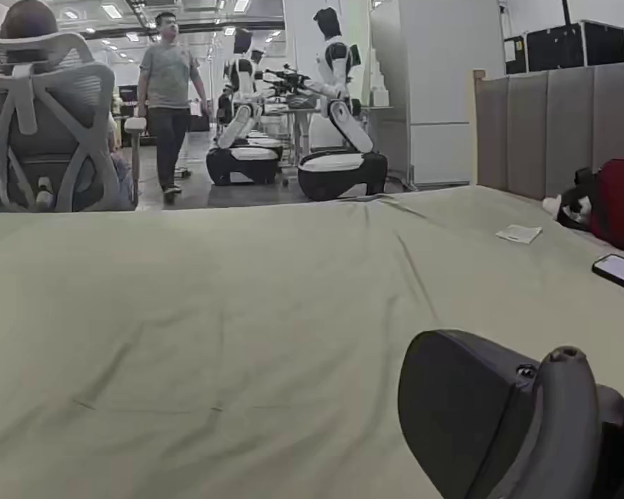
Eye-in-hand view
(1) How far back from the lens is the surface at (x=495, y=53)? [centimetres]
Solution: It's 309.8 cm away.
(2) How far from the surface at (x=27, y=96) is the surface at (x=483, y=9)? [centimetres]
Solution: Roughly 350.2 cm in a straight line.
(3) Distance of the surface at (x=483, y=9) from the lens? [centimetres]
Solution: About 295.1 cm from the camera.
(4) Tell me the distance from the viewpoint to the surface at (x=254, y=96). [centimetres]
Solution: Maybe 359.1 cm.
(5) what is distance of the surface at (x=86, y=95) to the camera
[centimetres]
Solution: It's about 98.7 cm away.
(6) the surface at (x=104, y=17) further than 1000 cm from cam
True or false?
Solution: False
